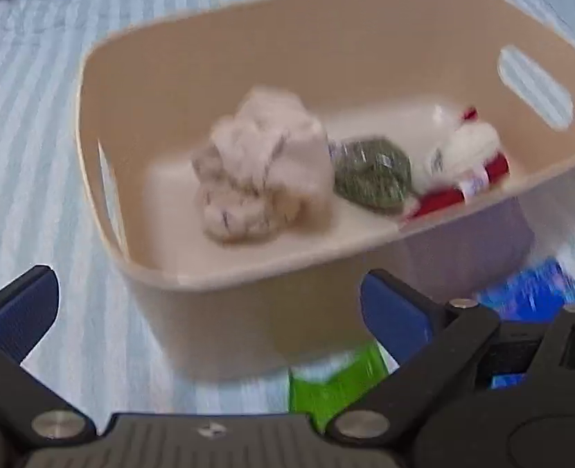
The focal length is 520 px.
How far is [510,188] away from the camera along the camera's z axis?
0.667ft

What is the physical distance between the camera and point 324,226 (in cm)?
34.1

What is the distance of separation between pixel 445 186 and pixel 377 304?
0.213 metres

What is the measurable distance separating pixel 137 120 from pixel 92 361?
0.532 feet

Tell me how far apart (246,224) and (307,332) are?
0.099m

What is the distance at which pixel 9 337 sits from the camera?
0.107 m

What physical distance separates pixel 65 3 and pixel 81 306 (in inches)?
15.74

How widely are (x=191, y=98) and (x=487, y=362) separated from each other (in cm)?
29.6

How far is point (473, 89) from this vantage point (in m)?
0.389

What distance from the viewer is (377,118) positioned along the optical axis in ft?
1.339

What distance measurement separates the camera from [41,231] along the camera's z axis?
319 mm

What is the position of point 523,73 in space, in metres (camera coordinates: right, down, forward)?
(0.239, -0.148, 0.458)

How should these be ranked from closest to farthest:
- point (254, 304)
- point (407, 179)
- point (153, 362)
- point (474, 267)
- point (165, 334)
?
point (254, 304), point (165, 334), point (474, 267), point (153, 362), point (407, 179)

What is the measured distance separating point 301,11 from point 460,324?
0.291 m

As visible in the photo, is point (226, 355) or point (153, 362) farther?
point (153, 362)

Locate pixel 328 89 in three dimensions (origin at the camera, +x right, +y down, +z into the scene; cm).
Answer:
(3.3, -10.9, 38.4)

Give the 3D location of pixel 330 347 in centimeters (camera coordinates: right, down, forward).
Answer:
(2.3, 5.8, 26.2)

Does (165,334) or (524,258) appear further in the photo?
(524,258)

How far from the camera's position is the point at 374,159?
35.4cm

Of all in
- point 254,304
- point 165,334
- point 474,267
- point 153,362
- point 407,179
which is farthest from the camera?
point 407,179

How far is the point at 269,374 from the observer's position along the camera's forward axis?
0.271 m

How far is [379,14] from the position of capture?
13.90 inches

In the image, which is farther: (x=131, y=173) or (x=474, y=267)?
(x=131, y=173)
